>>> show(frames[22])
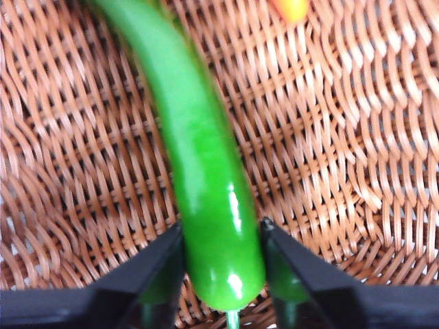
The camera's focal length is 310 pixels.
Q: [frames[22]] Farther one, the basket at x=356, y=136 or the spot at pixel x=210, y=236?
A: The basket at x=356, y=136.
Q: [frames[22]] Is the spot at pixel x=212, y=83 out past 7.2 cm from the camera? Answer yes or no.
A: Yes.
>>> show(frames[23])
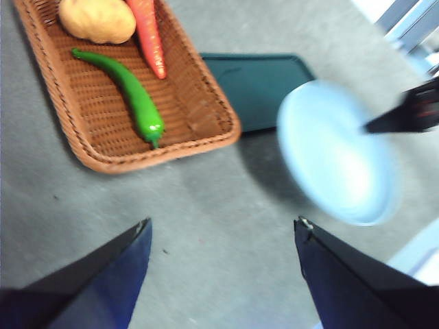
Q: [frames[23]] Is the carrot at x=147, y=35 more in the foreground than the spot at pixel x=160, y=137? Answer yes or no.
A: No.
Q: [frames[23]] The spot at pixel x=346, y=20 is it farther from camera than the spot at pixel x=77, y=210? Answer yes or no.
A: Yes.
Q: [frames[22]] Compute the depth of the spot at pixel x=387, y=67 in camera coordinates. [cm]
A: 14.0 cm.
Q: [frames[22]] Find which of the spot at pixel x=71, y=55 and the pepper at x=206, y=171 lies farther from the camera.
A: The spot at pixel x=71, y=55.
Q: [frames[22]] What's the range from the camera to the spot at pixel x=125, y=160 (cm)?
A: 15.0 cm.
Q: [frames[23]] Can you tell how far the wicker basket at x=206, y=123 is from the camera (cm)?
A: 40.8 cm.
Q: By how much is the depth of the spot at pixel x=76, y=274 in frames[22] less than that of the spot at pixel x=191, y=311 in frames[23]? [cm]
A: 16.3 cm.
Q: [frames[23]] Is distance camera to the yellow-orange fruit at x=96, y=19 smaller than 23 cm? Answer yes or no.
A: No.
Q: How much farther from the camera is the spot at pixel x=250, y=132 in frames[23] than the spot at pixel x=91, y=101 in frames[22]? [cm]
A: 33.6 cm.
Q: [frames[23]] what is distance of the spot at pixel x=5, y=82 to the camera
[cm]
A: 35.7 cm.
